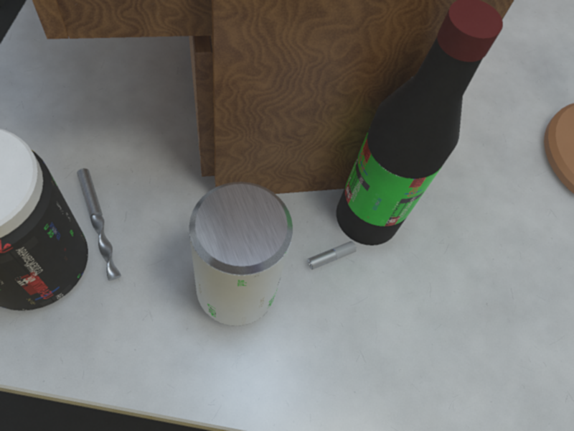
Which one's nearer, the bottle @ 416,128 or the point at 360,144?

the bottle @ 416,128

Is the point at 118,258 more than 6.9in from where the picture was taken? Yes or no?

yes

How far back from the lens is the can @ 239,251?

12.5in

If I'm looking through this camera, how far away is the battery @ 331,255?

17.6in

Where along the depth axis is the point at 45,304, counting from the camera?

15.7in

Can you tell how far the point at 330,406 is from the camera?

15.7in

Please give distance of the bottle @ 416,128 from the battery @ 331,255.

6.0in

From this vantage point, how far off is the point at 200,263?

12.8in

